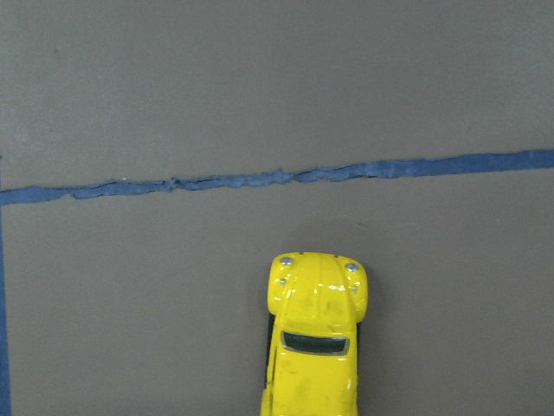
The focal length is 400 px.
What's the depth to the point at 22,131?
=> Approximately 20.7 centimeters.
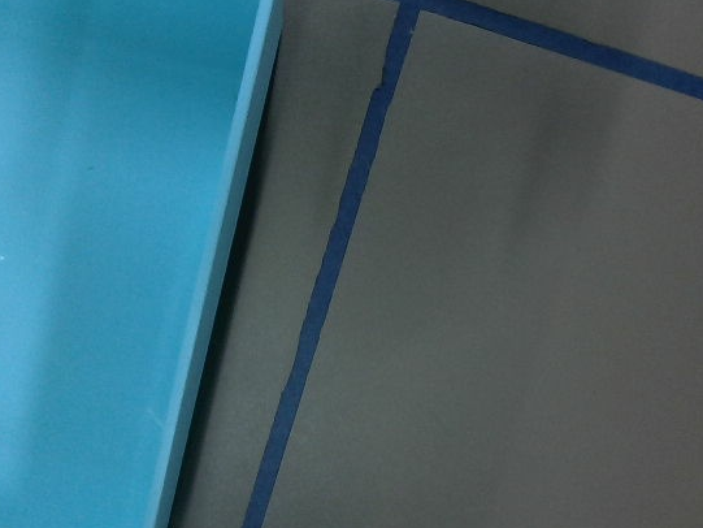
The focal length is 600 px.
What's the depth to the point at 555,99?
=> Approximately 30.0 centimeters.
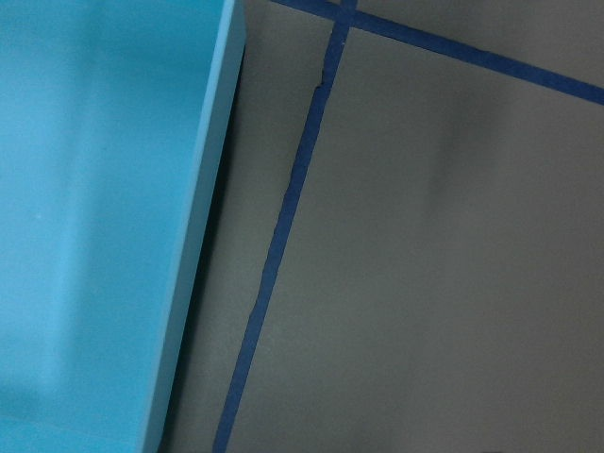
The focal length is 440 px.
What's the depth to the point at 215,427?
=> Approximately 32.1 centimeters.
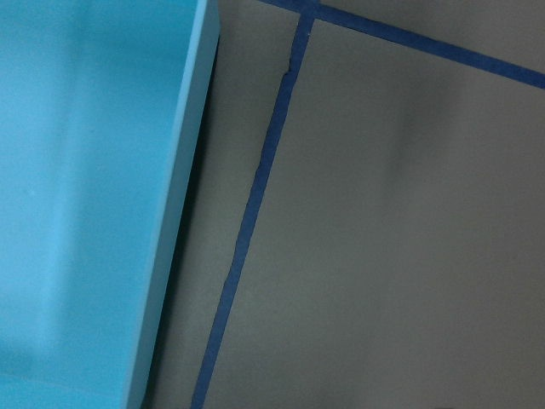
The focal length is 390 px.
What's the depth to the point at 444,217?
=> Approximately 30.2 centimeters.
